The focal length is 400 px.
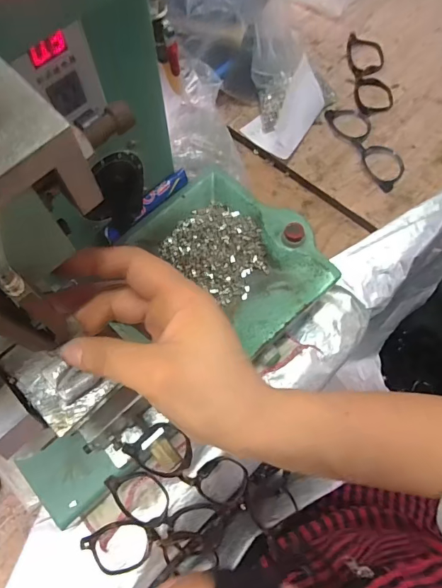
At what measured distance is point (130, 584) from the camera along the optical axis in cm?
37.3

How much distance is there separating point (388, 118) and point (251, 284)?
421 mm

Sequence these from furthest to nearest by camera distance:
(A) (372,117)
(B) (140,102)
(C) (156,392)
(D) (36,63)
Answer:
1. (A) (372,117)
2. (B) (140,102)
3. (D) (36,63)
4. (C) (156,392)

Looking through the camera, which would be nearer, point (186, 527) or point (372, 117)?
point (186, 527)

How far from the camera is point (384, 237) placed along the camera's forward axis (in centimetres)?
52.5

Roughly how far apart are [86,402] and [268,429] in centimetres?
12.9

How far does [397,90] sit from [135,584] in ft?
2.619

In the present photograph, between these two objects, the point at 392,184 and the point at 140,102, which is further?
the point at 392,184

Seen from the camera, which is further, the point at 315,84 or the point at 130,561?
the point at 315,84

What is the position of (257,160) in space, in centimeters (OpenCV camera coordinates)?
(5.2, -19.6, 61.2)

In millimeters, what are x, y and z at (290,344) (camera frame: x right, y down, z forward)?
(81, 61, 473)

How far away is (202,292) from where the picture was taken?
0.742ft

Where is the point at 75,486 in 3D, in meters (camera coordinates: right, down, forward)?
(-0.146, 0.194, 0.376)

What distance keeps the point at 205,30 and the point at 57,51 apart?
1.056 feet

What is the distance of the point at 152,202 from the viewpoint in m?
0.458

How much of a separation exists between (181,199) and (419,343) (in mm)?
1893

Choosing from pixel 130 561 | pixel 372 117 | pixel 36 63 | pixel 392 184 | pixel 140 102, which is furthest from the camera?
pixel 372 117

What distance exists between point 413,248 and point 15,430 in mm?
496

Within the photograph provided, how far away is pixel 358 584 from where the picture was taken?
10.43 inches

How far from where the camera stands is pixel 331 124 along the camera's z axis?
642 millimetres

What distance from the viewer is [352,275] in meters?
0.509

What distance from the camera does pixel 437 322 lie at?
174.4cm

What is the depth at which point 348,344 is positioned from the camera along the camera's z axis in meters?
0.493
